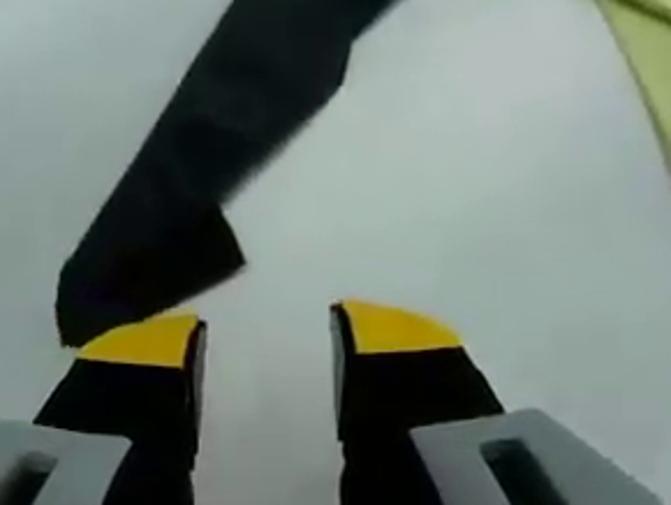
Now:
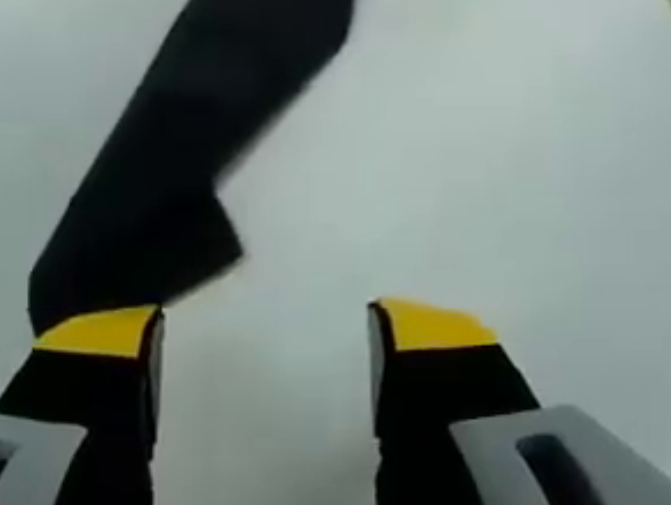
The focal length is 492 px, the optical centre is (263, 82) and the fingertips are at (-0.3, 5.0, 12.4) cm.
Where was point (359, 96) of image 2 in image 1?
[354, 132]
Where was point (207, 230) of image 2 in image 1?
[215, 245]
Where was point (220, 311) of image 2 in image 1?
[225, 318]
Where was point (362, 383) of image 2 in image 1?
[325, 385]
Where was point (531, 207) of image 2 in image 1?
[496, 238]
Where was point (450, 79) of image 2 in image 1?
[430, 123]
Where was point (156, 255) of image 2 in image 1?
[170, 267]
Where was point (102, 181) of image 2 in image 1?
[126, 200]
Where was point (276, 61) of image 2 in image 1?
[281, 99]
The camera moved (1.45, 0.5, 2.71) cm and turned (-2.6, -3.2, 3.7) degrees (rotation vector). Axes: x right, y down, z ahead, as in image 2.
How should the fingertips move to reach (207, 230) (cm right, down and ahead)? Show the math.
In image 1: (215, 245)
Lens distortion: small
With the camera's turn undone = (215, 245) rotated by (2.6, 3.2, -3.7) degrees = (253, 222)
Parallax in x = 253 - 207 = 46 px
Pixels from centre = 253 - 263 = -10 px
Depth = (focal length * move right - pixels from centre * move ahead) / parallax = (492 * 1.45 - (-10) * 2.71) / 46 = (713.4 - (-27.1)) / 46 = 740.5 / 46 = 16.1 cm
Right of the camera ≈ -1.9 cm
Down from the camera ≈ 5.0 cm
From the fingertips = (right, down, depth) - fingertips = (-1.9, 5.0, 16.1) - (-0.3, 5.0, 12.4) = (-1.6, 0.0, 3.7) cm
Would the fingertips close on that exact spot? no
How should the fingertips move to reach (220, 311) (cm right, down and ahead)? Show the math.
In image 1: (225, 318)
Lens distortion: significant, but it mostly cancels in the depth
With the camera's turn undone = (225, 318) rotated by (2.6, 3.2, -3.7) degrees = (267, 292)
Parallax in x = 267 - 220 = 47 px
Pixels from centre = 267 - 263 = 4 px
Depth = (focal length * move right - pixels from centre * move ahead) / parallax = (492 * 1.45 - 4 * 2.71) / 47 = (713.4 - 10.84) / 47 = 702.56 / 47 = 14.9 cm
Right of the camera ≈ -1.4 cm
Down from the camera ≈ 7.5 cm
From the fingertips = (right, down, depth) - fingertips = (-1.4, 7.5, 14.9) - (-0.3, 5.0, 12.4) = (-1.1, 2.5, 2.5) cm
Would the fingertips close on that exact spot? no
